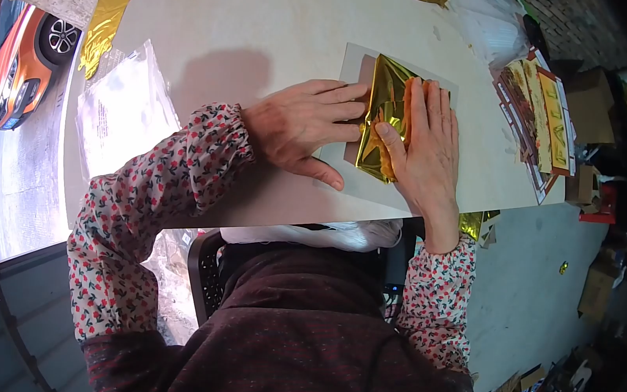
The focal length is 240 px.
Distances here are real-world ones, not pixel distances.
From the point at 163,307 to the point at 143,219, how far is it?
1.388 meters

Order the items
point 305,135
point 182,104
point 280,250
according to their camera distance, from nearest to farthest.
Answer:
point 305,135 < point 182,104 < point 280,250

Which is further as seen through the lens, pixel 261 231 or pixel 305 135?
pixel 261 231

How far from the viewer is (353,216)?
287 mm

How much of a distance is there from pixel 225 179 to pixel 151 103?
7.33 inches

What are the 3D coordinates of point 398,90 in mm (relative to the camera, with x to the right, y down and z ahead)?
(104, -127, 258)

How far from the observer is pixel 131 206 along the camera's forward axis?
17.8cm

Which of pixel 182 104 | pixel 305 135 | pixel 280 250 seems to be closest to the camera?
pixel 305 135

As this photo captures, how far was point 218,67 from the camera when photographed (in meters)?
0.266

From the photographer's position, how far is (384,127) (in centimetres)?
24.5

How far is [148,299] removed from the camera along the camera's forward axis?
0.177 meters

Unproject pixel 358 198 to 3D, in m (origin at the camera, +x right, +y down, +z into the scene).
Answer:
(0.054, 0.003, 0.284)

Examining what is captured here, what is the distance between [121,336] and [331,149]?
0.966 feet

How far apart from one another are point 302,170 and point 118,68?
1.189 ft

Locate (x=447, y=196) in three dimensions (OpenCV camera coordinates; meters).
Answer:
(0.152, -0.001, 0.242)

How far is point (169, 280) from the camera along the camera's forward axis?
1.154 metres

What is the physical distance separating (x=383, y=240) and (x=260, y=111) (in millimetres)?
333

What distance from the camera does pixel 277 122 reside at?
0.234 meters

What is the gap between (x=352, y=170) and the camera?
281 mm

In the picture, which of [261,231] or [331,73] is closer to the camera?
[331,73]

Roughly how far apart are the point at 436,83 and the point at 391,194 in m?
0.163

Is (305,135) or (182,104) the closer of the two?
(305,135)

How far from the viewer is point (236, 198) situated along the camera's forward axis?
0.926ft
